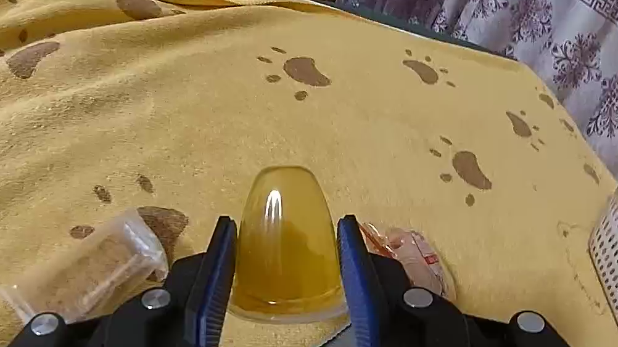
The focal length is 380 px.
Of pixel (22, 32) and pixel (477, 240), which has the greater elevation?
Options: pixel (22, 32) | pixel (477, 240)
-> pixel (22, 32)
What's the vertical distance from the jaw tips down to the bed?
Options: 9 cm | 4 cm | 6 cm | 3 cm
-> 6 cm
